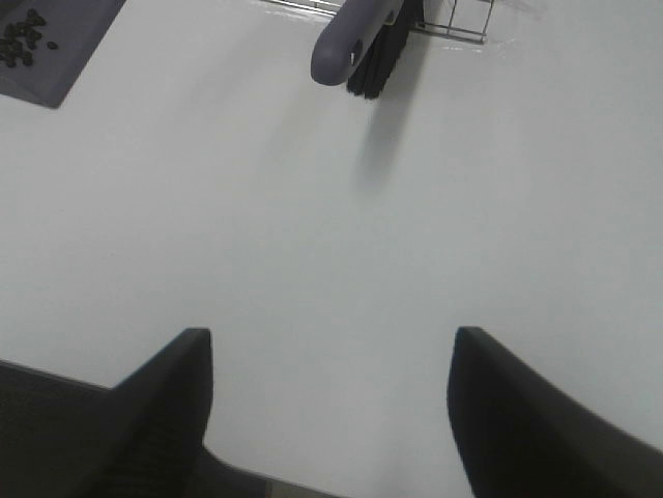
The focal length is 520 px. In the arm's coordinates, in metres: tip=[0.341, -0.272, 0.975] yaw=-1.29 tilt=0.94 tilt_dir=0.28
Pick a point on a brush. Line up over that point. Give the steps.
Brush: pixel (357, 43)
Spot straight below the gripper: (319, 492)
Error right in the image ≈ 0.021 m
Error up in the image ≈ 0.242 m
Image right, in the arm's axes = (cos(yaw), sin(yaw)) = (cos(-1.29), sin(-1.29)) = (0.277, -0.961)
Image up, in the arm's axes = (-sin(yaw), cos(yaw)) = (0.961, 0.277)
Move = error right × image right + error up × image up = 0.021 × (0.277, -0.961) + 0.242 × (0.961, 0.277) = (0.238, 0.047) m
New position = tip + move = (0.341, -0.272) + (0.238, 0.047) = (0.579, -0.225) m
Length of the move = √(0.238² + 0.047²) = 0.243 m
Lined up already (within 0.02 m)? 0.243 ≥ 0.02, so no
